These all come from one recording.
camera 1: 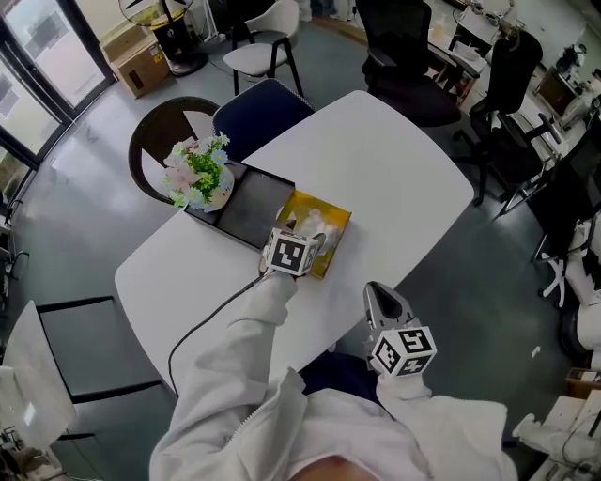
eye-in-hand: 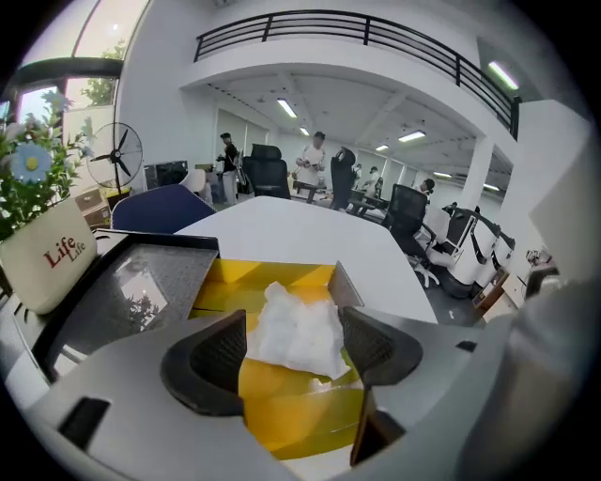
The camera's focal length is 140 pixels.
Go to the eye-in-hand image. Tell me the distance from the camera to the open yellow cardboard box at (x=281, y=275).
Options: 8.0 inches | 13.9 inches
8.0 inches

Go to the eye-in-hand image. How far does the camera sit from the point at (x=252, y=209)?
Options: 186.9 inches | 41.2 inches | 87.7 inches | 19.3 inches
19.3 inches

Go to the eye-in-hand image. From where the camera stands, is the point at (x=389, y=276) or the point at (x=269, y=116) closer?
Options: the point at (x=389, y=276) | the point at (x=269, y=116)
the point at (x=389, y=276)

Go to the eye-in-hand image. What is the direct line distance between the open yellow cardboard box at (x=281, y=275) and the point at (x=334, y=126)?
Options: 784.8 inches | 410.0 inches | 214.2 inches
214.2 inches

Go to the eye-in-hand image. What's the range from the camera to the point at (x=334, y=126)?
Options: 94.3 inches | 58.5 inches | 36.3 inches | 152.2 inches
152.2 inches

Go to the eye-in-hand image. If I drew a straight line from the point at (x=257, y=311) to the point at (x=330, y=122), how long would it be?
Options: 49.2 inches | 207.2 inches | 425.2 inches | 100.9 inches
207.2 inches

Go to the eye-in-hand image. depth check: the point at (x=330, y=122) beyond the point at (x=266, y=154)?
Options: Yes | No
Yes

